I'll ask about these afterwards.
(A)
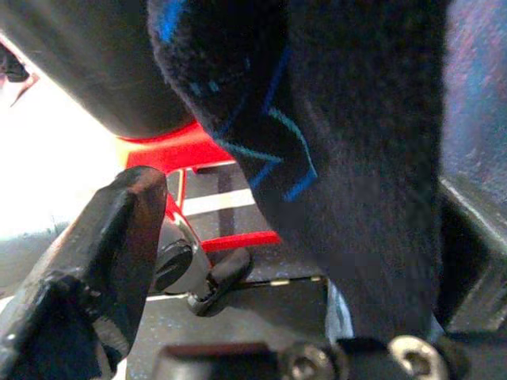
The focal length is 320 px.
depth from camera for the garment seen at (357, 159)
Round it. 6 cm
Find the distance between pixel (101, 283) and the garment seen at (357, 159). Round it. 5 cm
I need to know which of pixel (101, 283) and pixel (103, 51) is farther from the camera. pixel (103, 51)
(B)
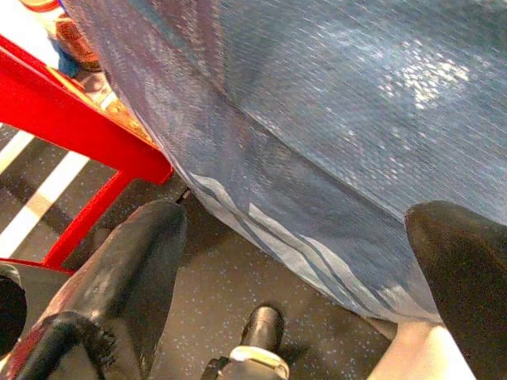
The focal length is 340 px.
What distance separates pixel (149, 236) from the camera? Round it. 7 cm
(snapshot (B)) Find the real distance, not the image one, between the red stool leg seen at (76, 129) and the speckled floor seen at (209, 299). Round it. 40 cm
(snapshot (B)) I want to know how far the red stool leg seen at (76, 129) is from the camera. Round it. 45 cm
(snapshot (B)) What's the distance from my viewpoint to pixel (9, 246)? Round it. 76 cm
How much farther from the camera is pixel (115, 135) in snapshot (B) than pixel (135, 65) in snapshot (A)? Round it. 20 cm
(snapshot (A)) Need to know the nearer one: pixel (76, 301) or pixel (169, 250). pixel (76, 301)
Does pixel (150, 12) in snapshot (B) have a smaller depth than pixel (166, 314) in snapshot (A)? yes
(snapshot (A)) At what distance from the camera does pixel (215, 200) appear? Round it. 98 cm
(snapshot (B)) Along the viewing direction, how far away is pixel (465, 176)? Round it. 12 cm
